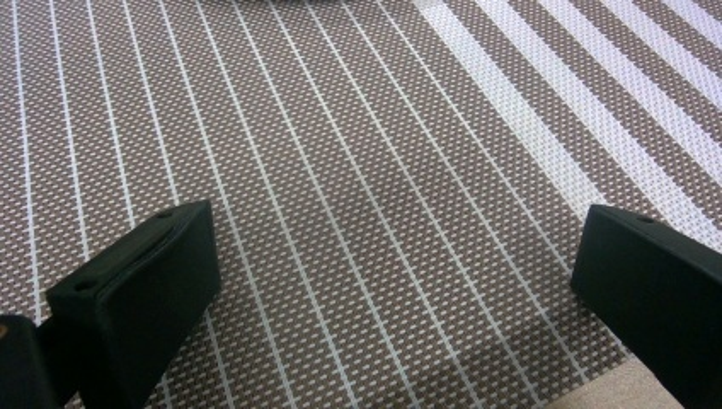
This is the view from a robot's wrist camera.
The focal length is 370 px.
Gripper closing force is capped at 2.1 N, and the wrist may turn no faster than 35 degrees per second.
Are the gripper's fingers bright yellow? No, the gripper's fingers are very dark, close to black or dark green.
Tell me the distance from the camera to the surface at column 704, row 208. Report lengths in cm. Approx. 10.6cm.
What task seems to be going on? An open, empty gripper is held over a striped mat, perhaps about to pick something up, though the exact task isn't clear.
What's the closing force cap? 2.1 N
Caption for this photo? Two dark gripper fingers reach over a brown woven mat with pale stripes.
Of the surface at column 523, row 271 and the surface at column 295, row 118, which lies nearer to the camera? The surface at column 523, row 271.
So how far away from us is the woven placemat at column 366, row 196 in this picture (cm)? Approx. 10.7cm.
